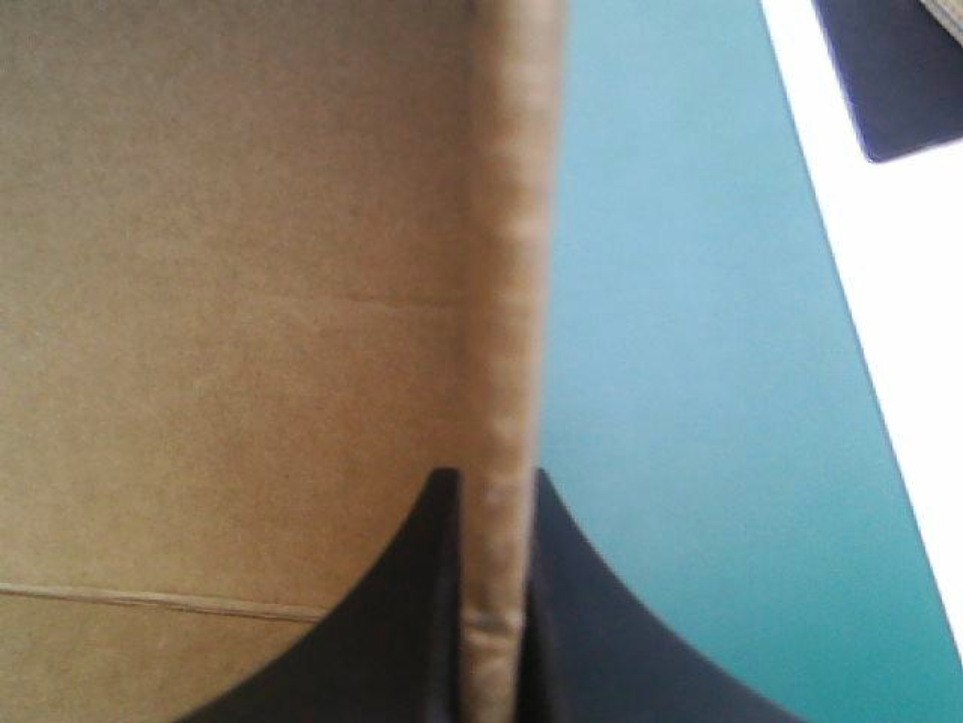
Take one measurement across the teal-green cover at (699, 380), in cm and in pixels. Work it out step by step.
Physical size ≈ 14.5 cm
Opposite edges: (544, 428), (853, 334)
Size in the image = √((853 - 544)² + (428 - 334)²) = 323 px
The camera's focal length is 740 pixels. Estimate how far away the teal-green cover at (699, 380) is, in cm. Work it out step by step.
Depth = focal length · physical size / size in the image = 740 · 14.5 / 323 = 33.2 cm
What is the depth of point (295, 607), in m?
0.189
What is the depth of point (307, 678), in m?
0.065
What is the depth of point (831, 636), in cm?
31.9
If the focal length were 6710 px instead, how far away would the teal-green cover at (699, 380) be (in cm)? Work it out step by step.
Depth = focal length · physical size / size in the image = 6710 · 14.5 / 323 = 301.2 cm
